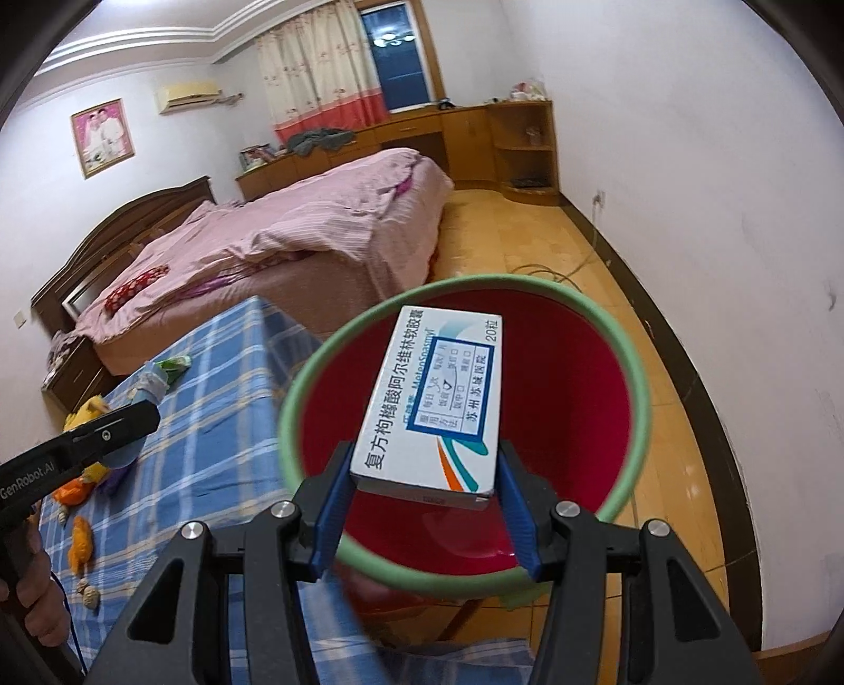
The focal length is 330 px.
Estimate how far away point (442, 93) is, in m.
2.34
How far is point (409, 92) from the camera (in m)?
2.42
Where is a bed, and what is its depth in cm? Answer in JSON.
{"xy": [295, 237], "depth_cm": 74.4}
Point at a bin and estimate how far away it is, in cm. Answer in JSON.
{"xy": [641, 390], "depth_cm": 16.5}
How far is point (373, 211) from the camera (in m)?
0.85
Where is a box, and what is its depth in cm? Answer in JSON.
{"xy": [435, 398], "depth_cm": 12.1}
